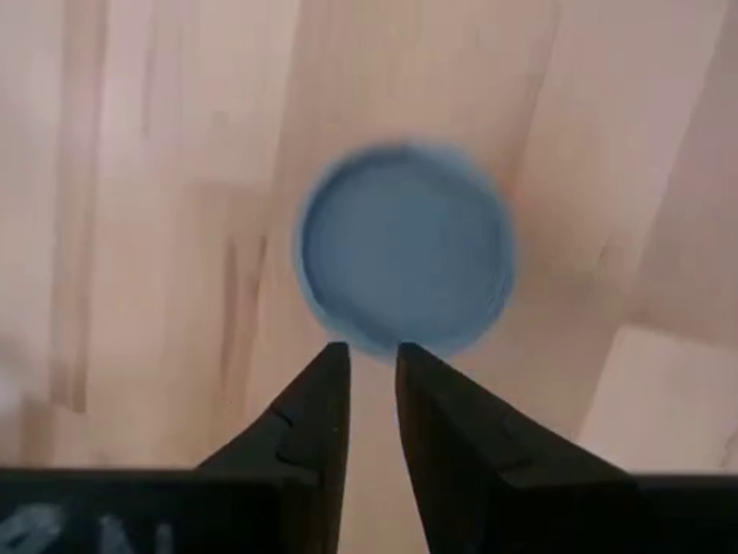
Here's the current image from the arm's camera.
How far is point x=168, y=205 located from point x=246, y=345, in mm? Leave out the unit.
74
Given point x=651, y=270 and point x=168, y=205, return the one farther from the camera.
point x=168, y=205
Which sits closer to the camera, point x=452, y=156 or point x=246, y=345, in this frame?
point x=452, y=156
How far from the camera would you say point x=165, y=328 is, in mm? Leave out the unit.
239
